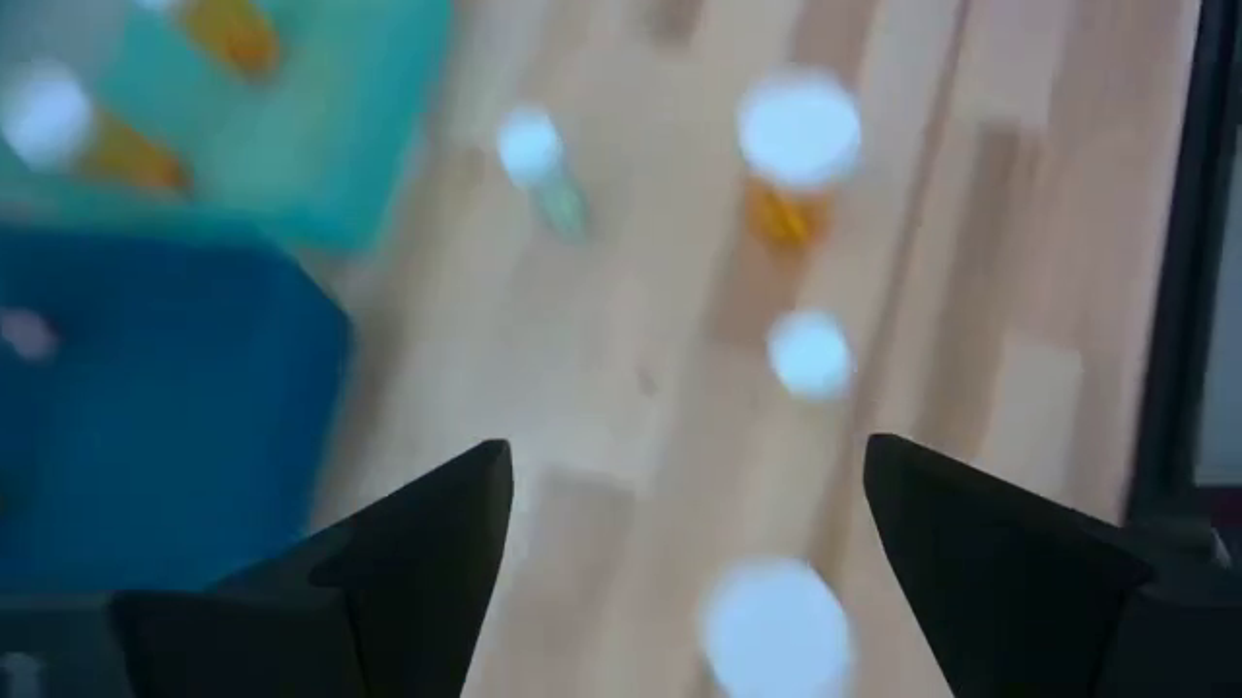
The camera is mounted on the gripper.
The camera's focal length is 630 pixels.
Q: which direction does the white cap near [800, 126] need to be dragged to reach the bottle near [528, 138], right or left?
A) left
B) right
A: A
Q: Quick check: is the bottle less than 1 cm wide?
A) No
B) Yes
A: A
